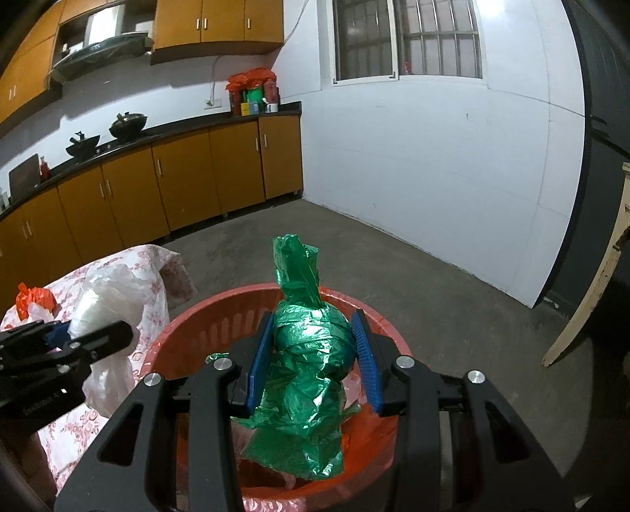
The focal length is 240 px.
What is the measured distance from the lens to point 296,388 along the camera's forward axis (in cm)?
9.3

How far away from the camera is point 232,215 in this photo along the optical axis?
74.28 inches

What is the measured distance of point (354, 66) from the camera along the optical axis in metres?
1.392

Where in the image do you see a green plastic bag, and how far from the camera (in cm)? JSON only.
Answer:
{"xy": [311, 355], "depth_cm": 9.8}

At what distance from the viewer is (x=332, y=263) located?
4.144 ft

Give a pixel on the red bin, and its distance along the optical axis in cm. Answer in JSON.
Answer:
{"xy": [189, 339], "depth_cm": 25.8}

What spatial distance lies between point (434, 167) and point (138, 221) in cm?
186.1

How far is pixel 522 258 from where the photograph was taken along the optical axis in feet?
2.699

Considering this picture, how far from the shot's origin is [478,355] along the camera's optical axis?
680 mm

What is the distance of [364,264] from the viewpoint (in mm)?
1240

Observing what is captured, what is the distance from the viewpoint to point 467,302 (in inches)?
36.54

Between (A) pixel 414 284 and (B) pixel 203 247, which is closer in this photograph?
(A) pixel 414 284

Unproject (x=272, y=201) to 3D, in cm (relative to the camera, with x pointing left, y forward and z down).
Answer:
(37.4, 208.8, -47.5)

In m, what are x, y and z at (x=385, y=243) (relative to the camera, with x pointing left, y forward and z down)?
(-0.420, 1.407, -0.070)

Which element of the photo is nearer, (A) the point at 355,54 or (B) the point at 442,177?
(B) the point at 442,177

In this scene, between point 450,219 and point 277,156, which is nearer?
point 450,219

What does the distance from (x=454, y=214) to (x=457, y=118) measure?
1.601 feet

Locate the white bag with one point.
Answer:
(99,311)

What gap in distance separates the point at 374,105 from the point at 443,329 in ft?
4.091

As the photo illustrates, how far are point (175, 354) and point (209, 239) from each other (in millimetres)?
1461
